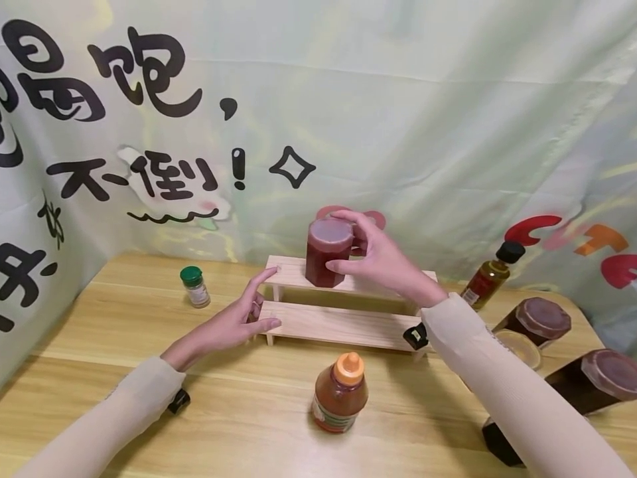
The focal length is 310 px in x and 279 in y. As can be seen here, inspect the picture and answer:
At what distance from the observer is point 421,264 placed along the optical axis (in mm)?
632

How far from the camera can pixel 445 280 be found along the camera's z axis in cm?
68.5

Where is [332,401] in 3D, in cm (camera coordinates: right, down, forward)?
(1.6, 22.1, 38.2)

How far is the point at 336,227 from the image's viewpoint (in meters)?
0.465

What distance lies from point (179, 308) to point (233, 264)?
0.150 meters

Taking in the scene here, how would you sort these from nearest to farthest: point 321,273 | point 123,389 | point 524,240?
point 123,389 → point 321,273 → point 524,240

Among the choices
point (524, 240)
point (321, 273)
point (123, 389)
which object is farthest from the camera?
point (524, 240)

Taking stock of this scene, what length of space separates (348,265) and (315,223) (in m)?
0.084

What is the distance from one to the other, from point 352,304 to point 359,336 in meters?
0.126

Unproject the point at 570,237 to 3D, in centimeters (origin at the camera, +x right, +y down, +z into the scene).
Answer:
(43.6, -0.3, 56.1)

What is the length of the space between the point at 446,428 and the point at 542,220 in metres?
0.390

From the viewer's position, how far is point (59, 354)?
0.499m

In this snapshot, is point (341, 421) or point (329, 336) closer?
point (341, 421)

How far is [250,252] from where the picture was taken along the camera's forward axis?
663 millimetres

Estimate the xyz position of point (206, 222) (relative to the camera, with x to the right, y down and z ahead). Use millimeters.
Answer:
(-218, -35, 594)

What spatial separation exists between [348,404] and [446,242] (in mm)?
359

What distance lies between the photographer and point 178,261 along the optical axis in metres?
0.697

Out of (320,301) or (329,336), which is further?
(320,301)

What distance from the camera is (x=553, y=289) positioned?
2.190ft

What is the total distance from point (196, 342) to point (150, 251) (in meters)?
0.346

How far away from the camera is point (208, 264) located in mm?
691

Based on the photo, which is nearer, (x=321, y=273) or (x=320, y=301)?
(x=321, y=273)

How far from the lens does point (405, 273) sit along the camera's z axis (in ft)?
1.333
